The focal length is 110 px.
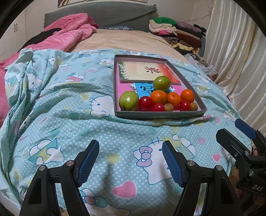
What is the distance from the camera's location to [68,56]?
36.4cm

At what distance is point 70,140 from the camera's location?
14.7 cm

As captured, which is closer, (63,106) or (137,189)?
(137,189)

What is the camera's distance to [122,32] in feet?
3.610

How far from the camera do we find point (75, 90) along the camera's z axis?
24.4 centimetres

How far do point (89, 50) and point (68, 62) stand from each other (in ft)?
0.381

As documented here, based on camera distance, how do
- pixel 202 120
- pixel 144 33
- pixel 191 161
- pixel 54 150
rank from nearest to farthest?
pixel 191 161 < pixel 54 150 < pixel 202 120 < pixel 144 33

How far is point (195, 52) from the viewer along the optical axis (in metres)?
1.387

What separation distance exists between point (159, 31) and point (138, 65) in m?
1.445

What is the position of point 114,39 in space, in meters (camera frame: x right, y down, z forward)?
(-0.146, -0.563, 0.734)

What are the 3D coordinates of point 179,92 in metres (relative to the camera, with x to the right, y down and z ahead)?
(0.144, -0.048, 0.302)

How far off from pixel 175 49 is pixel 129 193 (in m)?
1.752

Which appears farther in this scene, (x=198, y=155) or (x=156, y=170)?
(x=198, y=155)

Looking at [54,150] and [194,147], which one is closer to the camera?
[54,150]

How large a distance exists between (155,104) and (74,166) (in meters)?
0.180

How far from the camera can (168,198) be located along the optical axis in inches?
4.49

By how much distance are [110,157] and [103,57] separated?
0.402 metres

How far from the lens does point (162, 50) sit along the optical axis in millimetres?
680

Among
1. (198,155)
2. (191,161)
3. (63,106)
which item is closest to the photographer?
(191,161)

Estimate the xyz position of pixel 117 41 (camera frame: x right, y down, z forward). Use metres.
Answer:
(-0.111, -0.492, 0.672)

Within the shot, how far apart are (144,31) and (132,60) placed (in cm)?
174.3

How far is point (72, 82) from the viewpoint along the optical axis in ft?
0.780

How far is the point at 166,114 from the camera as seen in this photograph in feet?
0.655
